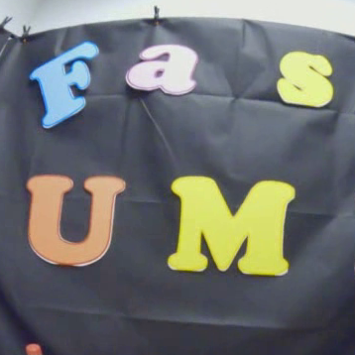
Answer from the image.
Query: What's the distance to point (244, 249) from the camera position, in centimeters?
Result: It's about 87.2 centimeters away.
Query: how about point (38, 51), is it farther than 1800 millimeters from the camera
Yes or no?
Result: No.
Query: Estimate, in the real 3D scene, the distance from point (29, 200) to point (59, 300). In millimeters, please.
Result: ~390 millimeters
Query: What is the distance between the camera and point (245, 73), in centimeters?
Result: 104.0 centimeters from the camera.
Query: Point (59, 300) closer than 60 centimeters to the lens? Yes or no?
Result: No.
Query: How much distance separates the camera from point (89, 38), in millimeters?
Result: The camera is 1158 millimeters from point (89, 38).
